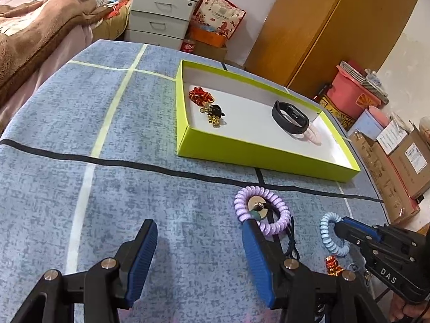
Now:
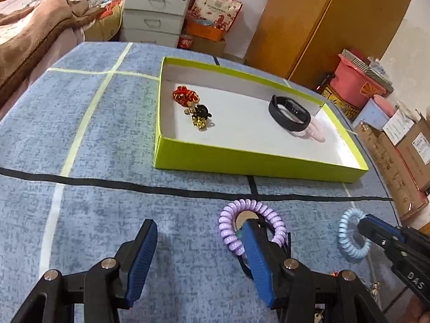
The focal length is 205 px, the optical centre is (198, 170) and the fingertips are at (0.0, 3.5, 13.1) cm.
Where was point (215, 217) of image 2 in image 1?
[230, 200]
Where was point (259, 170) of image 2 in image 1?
[265, 164]
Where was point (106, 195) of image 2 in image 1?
[136, 175]
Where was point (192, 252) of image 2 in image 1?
[212, 228]
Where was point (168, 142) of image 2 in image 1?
[193, 132]
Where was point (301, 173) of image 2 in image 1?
[301, 169]
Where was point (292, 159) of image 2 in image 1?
[294, 155]
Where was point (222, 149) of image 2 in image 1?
[238, 141]
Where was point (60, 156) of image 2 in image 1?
[88, 139]
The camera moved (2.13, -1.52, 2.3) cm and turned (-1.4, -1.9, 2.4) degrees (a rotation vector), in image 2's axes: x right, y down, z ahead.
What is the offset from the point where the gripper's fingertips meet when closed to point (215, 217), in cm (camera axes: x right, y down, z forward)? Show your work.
Match in image 1: (230, 200)
Lens distortion: small
Corrected for the turn = (230, 200) rotated by (1.4, 1.9, -2.4) degrees = (238, 194)
Parallax in x = 238 - 215 = 23 px
Pixels from centre = 238 - 198 = 40 px
Depth = (focal length * move right - pixels from centre * move ahead) / parallax = (205 * 2.13 - 40 * 2.3) / 23 = (436.65 - 92) / 23 = 344.65 / 23 = 15.0 cm
Right of the camera = (x - centre x) * depth / focal length = (215 - 198) * 15.0 / 205 = 1.2 cm
Down from the camera = (y - centre y) * depth / focal length = (217 - 170) * 15.0 / 205 = 3.4 cm
Offset = (right, down, depth) - fingertips = (1.2, 3.4, 15.0) - (0.0, 3.5, 13.1) = (1.2, -0.1, 1.9) cm
If I closed now, would that point be between the fingertips? no
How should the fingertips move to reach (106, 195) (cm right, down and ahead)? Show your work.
Match in image 1: (136, 175)
Lens distortion: too large to triangulate
Estimated depth: about 13.2 cm
Right of the camera: about -6.4 cm
Down from the camera: about 1.7 cm
Offset = (right, down, depth) - fingertips = (-6.4, 1.7, 13.2) - (0.0, 3.5, 13.1) = (-6.4, -1.8, 0.1) cm
If I closed now, would that point be between the fingertips? no
